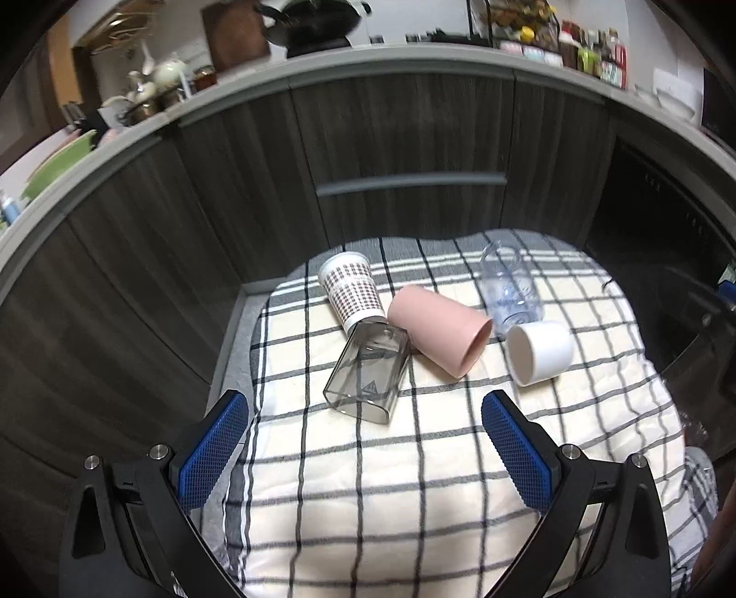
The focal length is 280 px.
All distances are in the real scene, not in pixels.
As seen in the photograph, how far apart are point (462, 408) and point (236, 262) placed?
95.8 centimetres

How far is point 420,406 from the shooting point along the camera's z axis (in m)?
0.291

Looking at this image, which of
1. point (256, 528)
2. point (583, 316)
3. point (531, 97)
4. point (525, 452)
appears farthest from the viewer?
point (531, 97)

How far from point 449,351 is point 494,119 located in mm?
717

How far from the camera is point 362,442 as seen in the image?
0.894 feet

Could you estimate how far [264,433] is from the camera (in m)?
0.287

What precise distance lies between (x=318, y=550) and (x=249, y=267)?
981 mm

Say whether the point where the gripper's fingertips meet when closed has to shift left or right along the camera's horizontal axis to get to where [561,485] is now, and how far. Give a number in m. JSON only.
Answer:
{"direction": "right", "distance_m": 0.053}

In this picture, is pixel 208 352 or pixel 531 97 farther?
pixel 208 352

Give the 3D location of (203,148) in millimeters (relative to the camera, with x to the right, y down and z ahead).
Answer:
(-472, -482, 627)

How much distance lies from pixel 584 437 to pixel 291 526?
33.3cm

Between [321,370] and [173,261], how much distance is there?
612mm

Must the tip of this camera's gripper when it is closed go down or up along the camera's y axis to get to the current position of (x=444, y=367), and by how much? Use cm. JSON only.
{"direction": "down", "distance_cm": 2.3}

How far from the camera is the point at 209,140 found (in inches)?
24.05

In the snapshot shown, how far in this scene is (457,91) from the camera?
53.8 cm

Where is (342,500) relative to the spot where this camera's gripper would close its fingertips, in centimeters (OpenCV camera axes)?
(-2.1, 15.0, 10.3)

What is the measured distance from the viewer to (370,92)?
55.5 centimetres

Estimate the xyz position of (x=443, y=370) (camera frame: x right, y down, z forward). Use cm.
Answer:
(9.2, 6.7, 31.5)

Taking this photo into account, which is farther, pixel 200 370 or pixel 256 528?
pixel 200 370

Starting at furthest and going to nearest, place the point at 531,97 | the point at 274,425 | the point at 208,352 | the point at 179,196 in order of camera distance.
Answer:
1. the point at 208,352
2. the point at 179,196
3. the point at 531,97
4. the point at 274,425

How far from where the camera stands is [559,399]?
0.868ft

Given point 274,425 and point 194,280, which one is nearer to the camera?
point 274,425

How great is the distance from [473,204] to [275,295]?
0.704 metres

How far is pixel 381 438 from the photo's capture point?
27.3 cm

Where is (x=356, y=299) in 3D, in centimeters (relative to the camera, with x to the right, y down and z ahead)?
(-0.9, -1.6, 32.8)

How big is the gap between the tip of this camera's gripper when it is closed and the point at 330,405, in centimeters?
18.9

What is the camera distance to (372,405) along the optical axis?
0.960 ft
